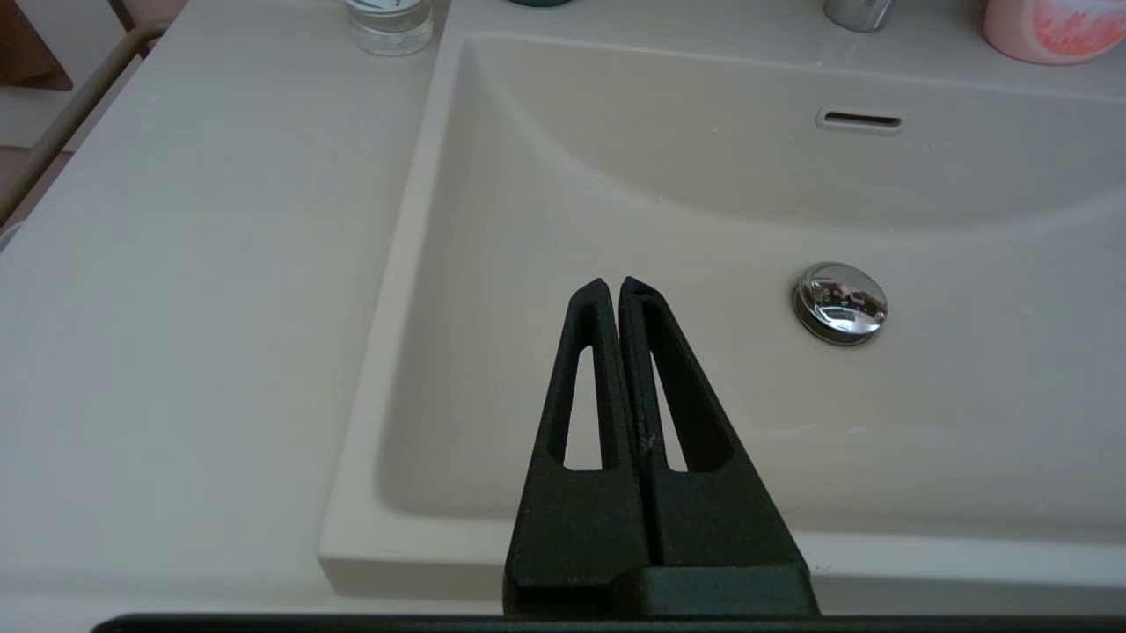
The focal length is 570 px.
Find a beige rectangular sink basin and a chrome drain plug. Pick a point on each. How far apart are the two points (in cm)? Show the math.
Beige rectangular sink basin: pixel (627, 155), depth ≈ 43.7 cm
Chrome drain plug: pixel (838, 295), depth ≈ 42.6 cm
Offset in the image plane ≈ 19.3 cm
Depth offset = 43.7 − 42.6 = 1.1 cm
Total distance = √(offset in the image plane² + depth offset²) = √(19.3² + 1.1²) = 19.3 cm
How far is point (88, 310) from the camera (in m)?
0.305
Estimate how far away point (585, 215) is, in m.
0.436
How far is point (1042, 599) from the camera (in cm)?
20.7
